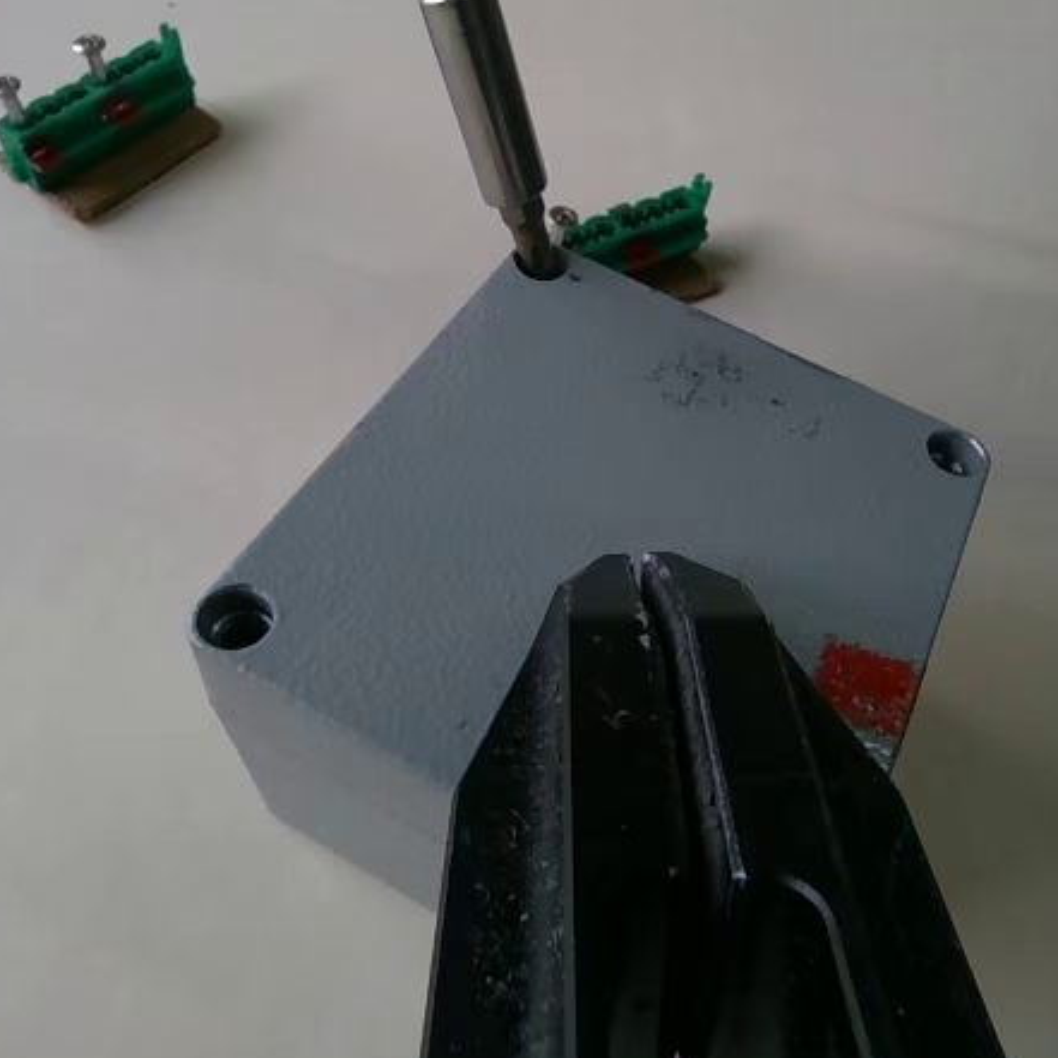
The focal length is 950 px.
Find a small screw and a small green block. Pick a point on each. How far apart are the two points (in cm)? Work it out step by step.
Small screw: pixel (89, 44), depth ≈ 20.1 cm
Small green block: pixel (658, 229), depth ≈ 20.7 cm
Gap in the image plane ≈ 12.9 cm
Depth gap = 20.7 − 20.1 = 0.6 cm
Straight-line distance = √(gap in the image plane² + depth gap²) = √(12.9² + 0.6²) = 12.9 cm
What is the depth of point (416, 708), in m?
0.096
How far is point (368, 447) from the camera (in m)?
0.114
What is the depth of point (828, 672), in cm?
10.2
